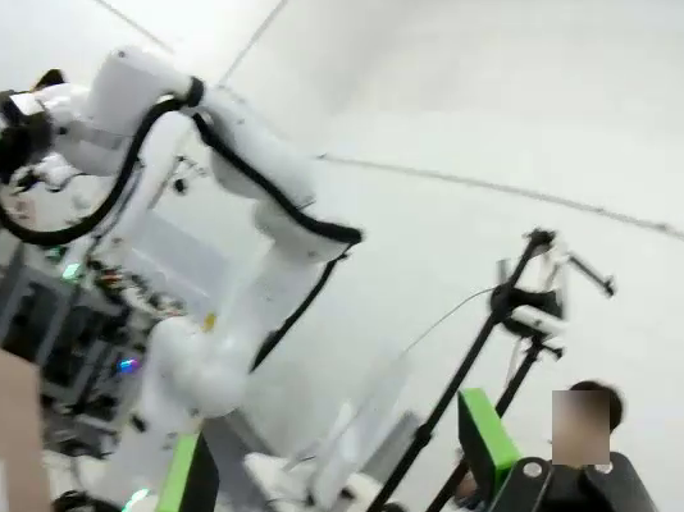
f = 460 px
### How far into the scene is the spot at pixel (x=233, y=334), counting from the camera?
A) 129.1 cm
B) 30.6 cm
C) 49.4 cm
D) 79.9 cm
D) 79.9 cm

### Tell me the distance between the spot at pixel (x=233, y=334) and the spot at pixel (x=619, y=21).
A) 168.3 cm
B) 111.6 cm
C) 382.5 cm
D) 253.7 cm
C) 382.5 cm

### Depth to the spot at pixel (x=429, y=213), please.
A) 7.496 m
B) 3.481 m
B) 3.481 m

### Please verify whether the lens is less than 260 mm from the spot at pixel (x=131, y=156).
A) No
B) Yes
A) No

